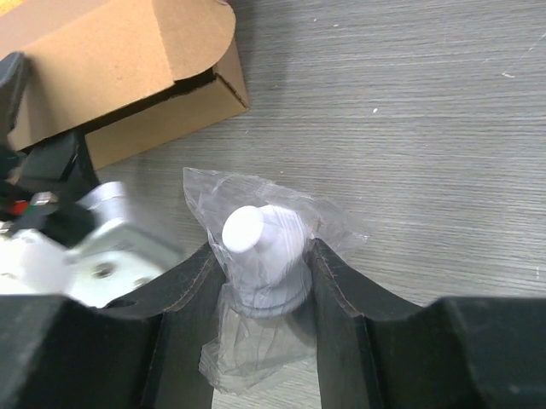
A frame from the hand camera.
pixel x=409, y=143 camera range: 25.5 cm.
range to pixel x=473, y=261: 22.7 cm.
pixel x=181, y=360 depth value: 7.0 cm.
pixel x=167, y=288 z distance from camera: 8.7 cm.
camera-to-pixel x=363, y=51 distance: 28.0 cm.
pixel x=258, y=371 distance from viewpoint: 12.5 cm.
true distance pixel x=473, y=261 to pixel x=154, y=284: 21.8 cm.
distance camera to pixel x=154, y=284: 9.0 cm.
